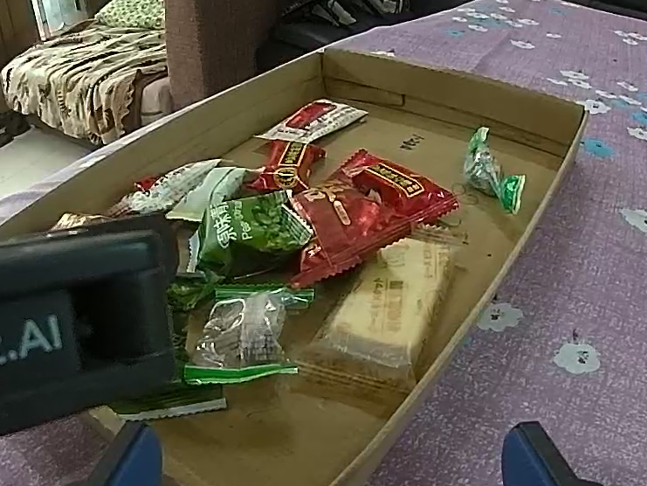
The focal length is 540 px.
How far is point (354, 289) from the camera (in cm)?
21.2
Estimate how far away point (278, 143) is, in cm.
30.1
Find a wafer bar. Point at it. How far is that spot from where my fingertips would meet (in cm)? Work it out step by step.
Where the fingertips would meet: pixel (338, 433), depth ≈ 12.9 cm
Wafer bar: pixel (387, 313), depth ≈ 20.2 cm
Forward = object depth − fingertip depth = 20.2 − 12.9 = 7.3 cm
Right of the fingertips ≈ 1.9 cm
Down from the fingertips ≈ -2.6 cm
Total distance = √(forward² + right² + down²) = √(7.3² + 1.9² + (-2.6)²) = 8.0 cm
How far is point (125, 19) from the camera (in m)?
2.196
